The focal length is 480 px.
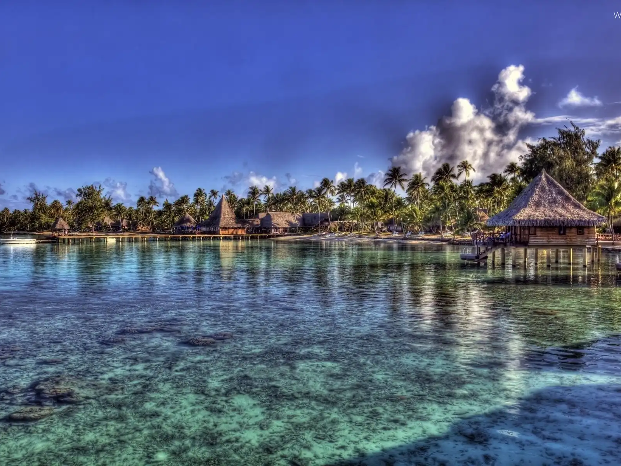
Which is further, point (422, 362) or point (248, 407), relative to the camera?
point (422, 362)

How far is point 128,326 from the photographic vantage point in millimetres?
13200

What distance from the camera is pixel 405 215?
76321 mm

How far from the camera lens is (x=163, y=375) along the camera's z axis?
8.87m

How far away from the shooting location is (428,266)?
31.3m

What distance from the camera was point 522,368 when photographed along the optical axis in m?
9.19

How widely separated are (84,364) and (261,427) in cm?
480

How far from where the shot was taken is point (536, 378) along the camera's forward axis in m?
8.59

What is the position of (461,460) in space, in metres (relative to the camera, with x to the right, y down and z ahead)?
(1.80, 2.72, 5.76)

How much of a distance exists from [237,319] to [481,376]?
7667 millimetres

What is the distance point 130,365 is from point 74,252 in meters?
44.5

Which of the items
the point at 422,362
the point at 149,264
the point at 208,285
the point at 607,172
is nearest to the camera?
the point at 422,362

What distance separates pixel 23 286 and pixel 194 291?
341 inches

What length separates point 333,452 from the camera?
5.95m

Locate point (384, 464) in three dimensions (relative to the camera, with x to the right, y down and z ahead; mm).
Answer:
(875, 2739, 5686)

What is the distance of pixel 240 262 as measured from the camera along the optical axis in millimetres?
36230

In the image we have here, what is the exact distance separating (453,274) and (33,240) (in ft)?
198

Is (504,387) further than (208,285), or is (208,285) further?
(208,285)

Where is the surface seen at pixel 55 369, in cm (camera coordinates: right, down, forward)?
(-493, 264, 919)

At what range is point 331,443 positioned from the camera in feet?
20.3

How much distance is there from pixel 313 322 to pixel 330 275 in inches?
510

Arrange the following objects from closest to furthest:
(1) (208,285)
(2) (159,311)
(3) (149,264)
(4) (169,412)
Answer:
1. (4) (169,412)
2. (2) (159,311)
3. (1) (208,285)
4. (3) (149,264)

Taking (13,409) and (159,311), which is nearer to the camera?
(13,409)
